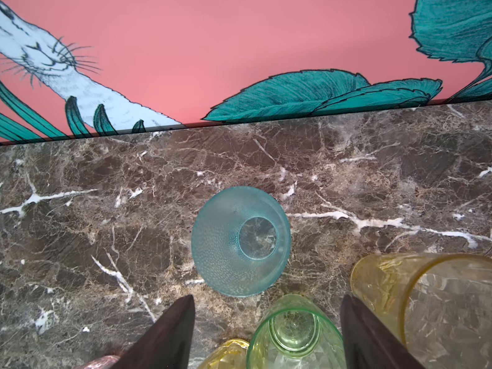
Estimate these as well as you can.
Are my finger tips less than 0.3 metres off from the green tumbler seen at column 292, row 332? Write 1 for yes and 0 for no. 1
